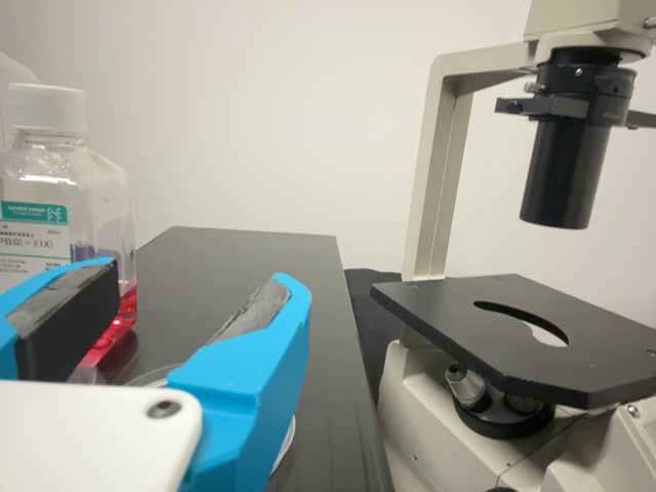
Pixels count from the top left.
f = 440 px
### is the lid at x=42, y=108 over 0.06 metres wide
no

